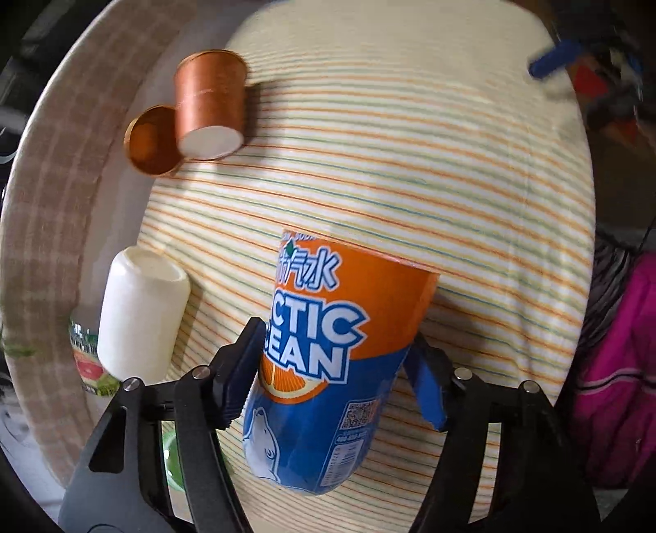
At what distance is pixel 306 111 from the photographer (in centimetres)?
17.1

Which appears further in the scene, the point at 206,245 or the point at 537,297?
the point at 206,245

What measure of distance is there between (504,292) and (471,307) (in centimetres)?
2.2

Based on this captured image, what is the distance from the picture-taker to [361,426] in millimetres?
80

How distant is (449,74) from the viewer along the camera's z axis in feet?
0.440

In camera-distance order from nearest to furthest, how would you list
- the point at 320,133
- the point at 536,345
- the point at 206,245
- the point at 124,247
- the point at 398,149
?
the point at 536,345 → the point at 398,149 → the point at 320,133 → the point at 206,245 → the point at 124,247

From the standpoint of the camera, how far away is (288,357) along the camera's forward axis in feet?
0.258

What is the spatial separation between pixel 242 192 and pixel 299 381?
151mm

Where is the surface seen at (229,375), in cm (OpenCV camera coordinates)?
(-3.3, 3.9, 7.5)

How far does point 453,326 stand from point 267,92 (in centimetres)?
23.8

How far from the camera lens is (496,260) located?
0.118 meters

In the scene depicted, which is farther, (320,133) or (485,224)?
(320,133)

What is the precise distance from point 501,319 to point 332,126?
165 mm

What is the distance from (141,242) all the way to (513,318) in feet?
1.124

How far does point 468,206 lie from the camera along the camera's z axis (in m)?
0.126

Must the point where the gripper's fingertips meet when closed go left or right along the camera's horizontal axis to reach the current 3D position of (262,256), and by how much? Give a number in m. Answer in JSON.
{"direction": "left", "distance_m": 0.044}

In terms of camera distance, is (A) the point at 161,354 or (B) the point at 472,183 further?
(A) the point at 161,354

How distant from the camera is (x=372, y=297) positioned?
0.238ft

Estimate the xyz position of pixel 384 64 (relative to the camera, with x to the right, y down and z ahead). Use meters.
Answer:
(0.045, -0.158, 0.153)

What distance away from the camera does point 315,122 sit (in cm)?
16.7

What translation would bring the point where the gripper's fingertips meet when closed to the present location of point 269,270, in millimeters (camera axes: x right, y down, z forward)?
(-38, -29, 34)

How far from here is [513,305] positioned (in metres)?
0.111

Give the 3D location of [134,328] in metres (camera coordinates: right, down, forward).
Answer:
(-0.138, 0.048, 0.136)

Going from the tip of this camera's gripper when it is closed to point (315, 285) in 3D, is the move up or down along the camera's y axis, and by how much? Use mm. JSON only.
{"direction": "up", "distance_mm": 27}

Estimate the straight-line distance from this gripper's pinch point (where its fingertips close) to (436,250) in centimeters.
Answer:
7.3

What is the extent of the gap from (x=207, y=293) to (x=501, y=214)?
0.696ft

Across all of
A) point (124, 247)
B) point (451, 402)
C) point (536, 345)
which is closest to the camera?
point (451, 402)
